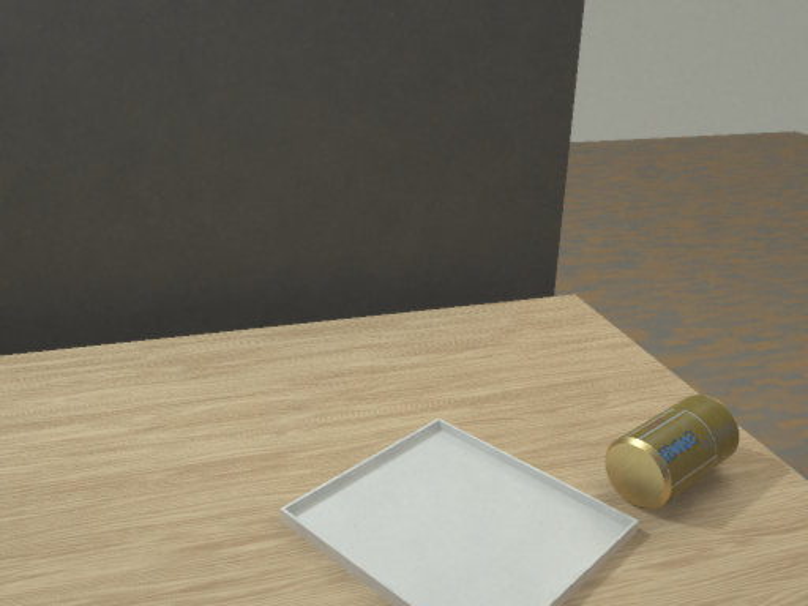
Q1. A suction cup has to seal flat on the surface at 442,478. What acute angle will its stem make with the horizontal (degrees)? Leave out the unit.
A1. 90

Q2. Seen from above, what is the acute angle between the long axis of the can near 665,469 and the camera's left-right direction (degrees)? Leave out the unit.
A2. 41

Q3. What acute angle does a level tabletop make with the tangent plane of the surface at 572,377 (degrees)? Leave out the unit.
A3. 0

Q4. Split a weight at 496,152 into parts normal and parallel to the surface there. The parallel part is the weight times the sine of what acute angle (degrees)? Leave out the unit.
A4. 90

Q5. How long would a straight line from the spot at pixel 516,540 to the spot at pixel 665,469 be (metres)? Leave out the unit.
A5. 0.14

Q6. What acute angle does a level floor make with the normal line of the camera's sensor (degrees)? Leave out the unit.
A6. 24

